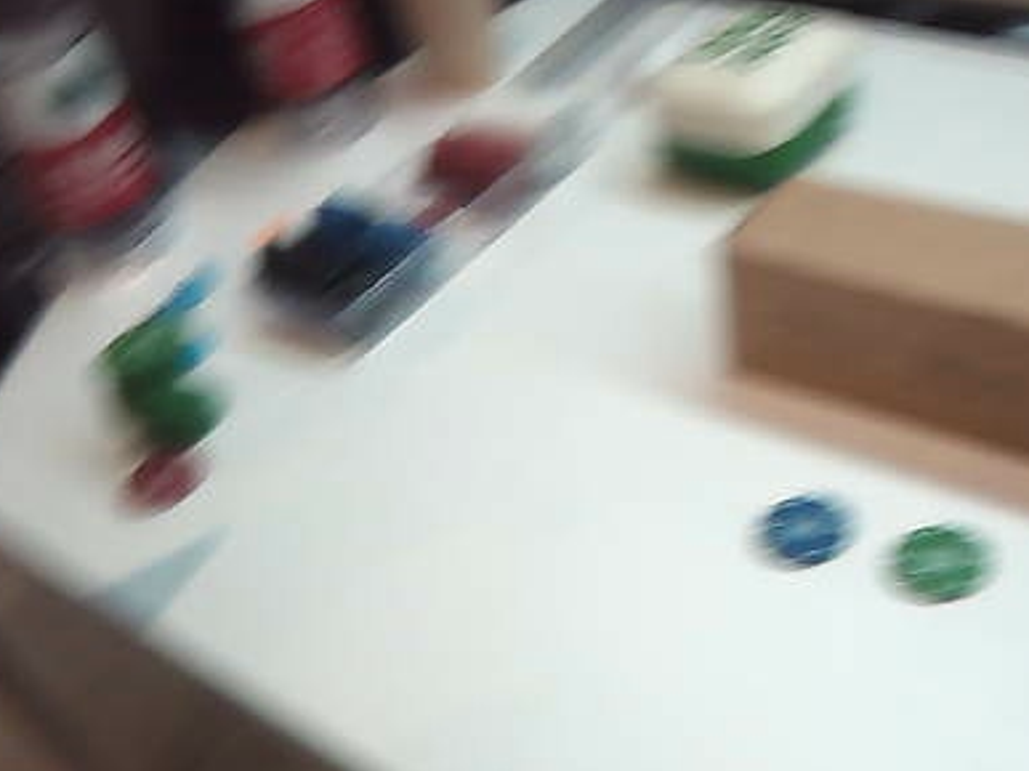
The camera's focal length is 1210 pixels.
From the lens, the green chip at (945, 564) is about 46.7cm away.
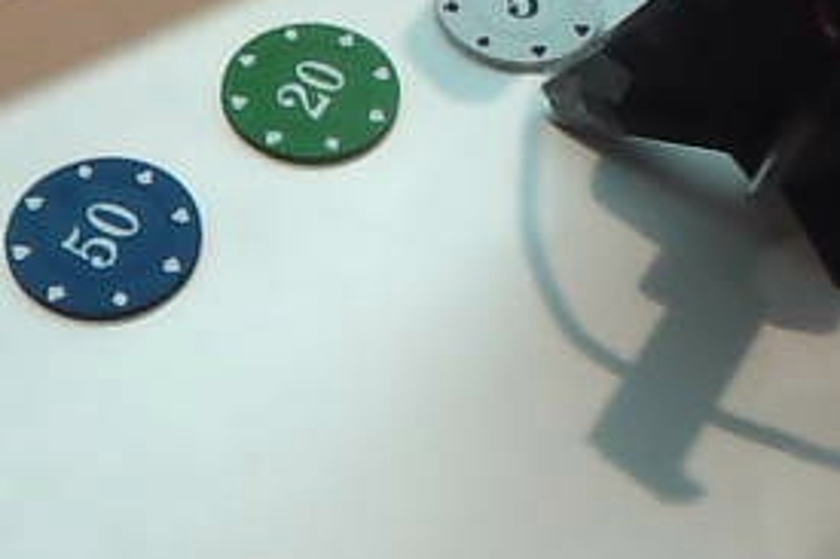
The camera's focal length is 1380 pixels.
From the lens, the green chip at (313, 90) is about 30.0cm away.
